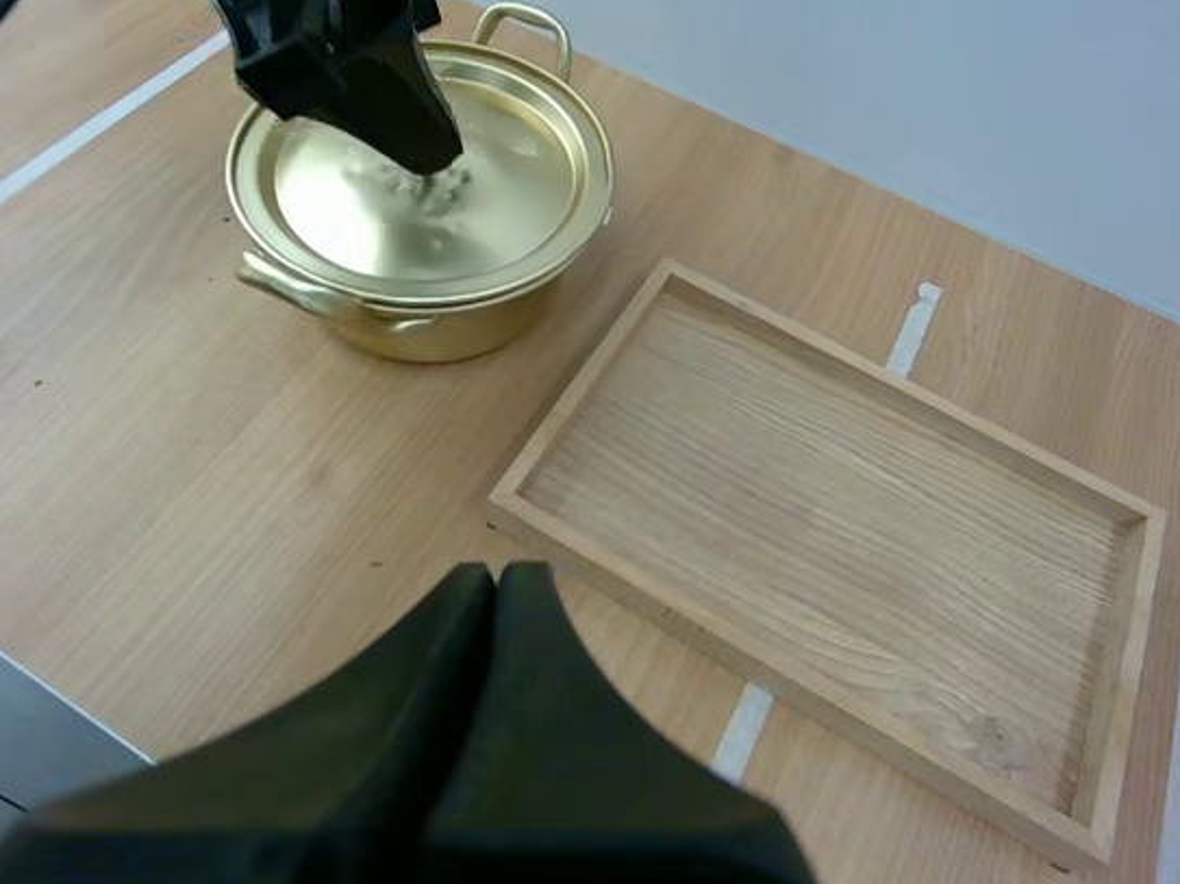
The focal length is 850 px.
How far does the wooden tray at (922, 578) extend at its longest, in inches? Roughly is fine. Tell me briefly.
The real-world length of the wooden tray at (922, 578) comes to approximately 10 inches.
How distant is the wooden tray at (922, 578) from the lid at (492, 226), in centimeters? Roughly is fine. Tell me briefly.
From the lid at (492, 226) to the wooden tray at (922, 578) it is 24 centimeters.
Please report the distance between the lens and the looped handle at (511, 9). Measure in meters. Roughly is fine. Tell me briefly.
The distance from the camera to the looped handle at (511, 9) is 0.42 meters.
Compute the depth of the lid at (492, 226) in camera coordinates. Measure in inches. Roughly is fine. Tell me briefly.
The distance from the camera to the lid at (492, 226) is 14 inches.
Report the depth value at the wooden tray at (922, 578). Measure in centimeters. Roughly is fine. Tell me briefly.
From the lens, the wooden tray at (922, 578) is about 36 centimeters away.
